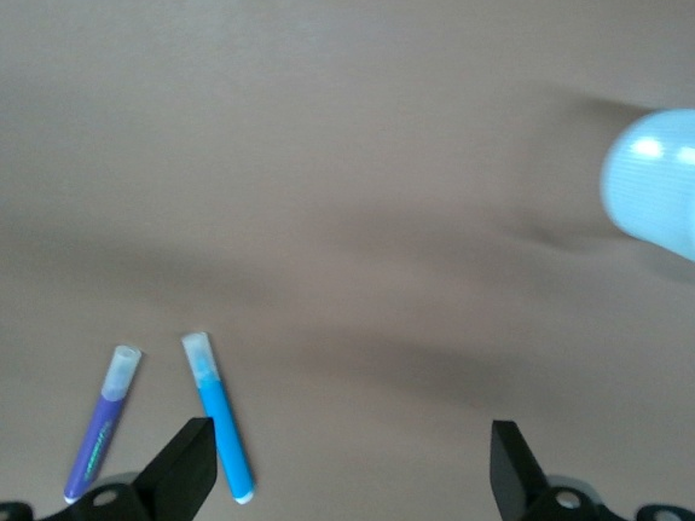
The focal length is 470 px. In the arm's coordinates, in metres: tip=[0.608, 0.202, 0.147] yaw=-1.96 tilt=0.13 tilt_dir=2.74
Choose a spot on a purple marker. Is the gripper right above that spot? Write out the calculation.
Purple marker: at (125, 362)
Where the gripper would land: (370, 298)
Offset right in the picture ≈ -0.165 m
Offset up in the picture ≈ -0.041 m
Picture right, in the arm's axes = (cos(yaw), sin(yaw)) = (cos(-1.96), sin(-1.96)) = (-0.379, -0.925)
Picture up, in the arm's axes = (-sin(yaw), cos(yaw)) = (0.925, -0.379)
Move = offset right × picture right + offset up × picture up = -0.165 × (-0.379, -0.925) + (-0.041) × (0.925, -0.379) = (0.025, 0.168) m
Target = tip + move = (0.608, 0.202) + (0.025, 0.168) = (0.633, 0.370) m
Length of the move = √(0.025² + 0.168²) = 0.170 m
Lined up (within 0.02 m)? 0.170 ≥ 0.02, so no
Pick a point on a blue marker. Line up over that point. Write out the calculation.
Blue marker: at (197, 347)
Where the gripper would land: (370, 298)
Offset right in the picture ≈ -0.117 m
Offset up in the picture ≈ -0.032 m
Picture right, in the arm's axes = (cos(yaw), sin(yaw)) = (cos(-1.96), sin(-1.96)) = (-0.379, -0.925)
Picture up, in the arm's axes = (-sin(yaw), cos(yaw)) = (0.925, -0.379)
Move = offset right × picture right + offset up × picture up = -0.117 × (-0.379, -0.925) + (-0.032) × (0.925, -0.379) = (0.015, 0.120) m
Target = tip + move = (0.608, 0.202) + (0.015, 0.120) = (0.623, 0.322) m
Length of the move = √(0.015² + 0.120²) = 0.121 m
Lined up before the move (within 0.02 m)? 0.121 ≥ 0.02, so no
